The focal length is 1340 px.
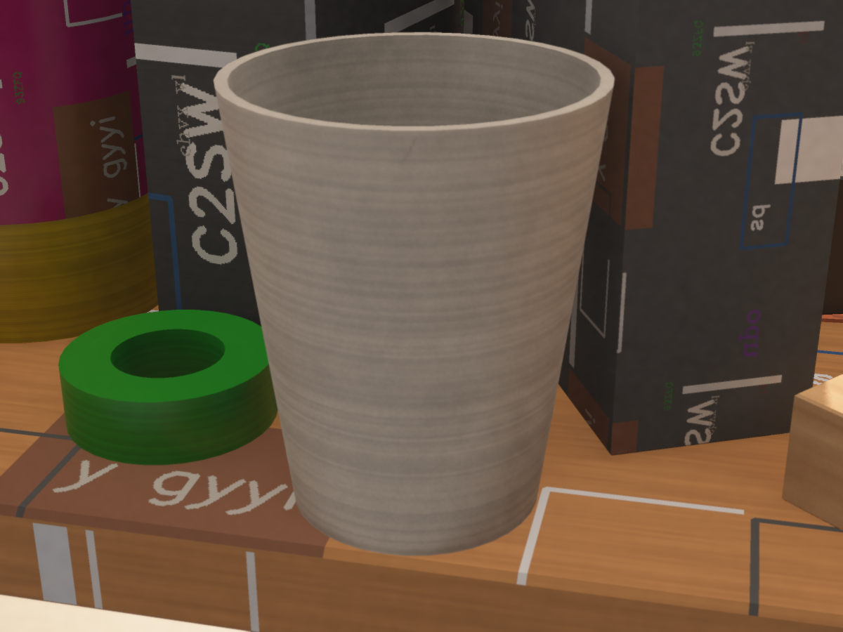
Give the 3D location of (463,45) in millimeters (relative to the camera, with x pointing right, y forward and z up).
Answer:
(11, 340, 69)

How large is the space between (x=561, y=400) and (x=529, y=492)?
0.067 metres

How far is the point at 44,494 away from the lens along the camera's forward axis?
344 mm

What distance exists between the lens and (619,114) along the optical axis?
32.7 cm

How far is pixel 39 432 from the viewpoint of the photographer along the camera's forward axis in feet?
1.227

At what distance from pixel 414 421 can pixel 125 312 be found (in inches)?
6.72

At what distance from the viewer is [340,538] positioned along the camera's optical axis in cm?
32.3

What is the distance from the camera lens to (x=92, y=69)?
40.2 centimetres

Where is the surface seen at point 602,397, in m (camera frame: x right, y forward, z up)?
(0.049, 0.359, -0.022)

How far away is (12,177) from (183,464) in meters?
0.110

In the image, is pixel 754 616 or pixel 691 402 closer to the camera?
pixel 754 616

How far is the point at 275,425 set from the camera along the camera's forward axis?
37.7 centimetres

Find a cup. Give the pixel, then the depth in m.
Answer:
[414,268], 0.278 m

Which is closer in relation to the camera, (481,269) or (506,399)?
(481,269)

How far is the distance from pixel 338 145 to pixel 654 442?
140 mm

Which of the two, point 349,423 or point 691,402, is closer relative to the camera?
point 349,423

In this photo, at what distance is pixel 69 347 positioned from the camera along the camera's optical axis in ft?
1.247

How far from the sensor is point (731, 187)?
334 millimetres
